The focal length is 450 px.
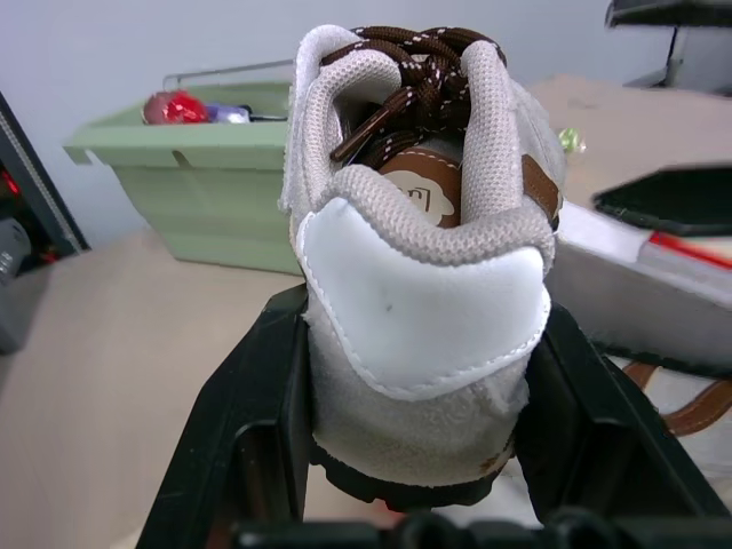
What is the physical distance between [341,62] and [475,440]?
73 millimetres

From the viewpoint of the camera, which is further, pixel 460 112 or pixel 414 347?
pixel 460 112

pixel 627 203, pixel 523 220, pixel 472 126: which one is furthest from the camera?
pixel 627 203

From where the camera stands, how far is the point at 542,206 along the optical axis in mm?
87

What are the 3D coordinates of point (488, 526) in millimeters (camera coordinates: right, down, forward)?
(15, 30, 54)

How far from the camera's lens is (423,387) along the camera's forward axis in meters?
0.064

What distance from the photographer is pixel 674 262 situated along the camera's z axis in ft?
0.992

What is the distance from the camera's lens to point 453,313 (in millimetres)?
61

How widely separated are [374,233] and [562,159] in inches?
2.57

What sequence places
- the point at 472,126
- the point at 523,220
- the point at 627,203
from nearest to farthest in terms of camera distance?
the point at 523,220 → the point at 472,126 → the point at 627,203

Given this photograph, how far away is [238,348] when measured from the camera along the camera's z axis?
0.070m

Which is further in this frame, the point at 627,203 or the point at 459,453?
the point at 627,203

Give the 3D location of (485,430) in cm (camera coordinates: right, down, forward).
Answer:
(1.9, 2.5, 7.1)

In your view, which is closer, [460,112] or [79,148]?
[460,112]

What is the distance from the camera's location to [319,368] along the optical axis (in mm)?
74

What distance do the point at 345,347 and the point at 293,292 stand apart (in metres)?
0.021

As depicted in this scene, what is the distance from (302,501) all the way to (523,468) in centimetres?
3.6

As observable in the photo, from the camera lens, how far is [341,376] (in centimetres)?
7.1

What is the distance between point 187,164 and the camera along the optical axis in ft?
1.056

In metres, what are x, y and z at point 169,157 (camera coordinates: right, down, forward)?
(-0.139, -0.084, 0.316)

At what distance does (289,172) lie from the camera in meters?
0.087

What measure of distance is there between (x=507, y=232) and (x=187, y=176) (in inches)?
12.61

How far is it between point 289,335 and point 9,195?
0.686 metres
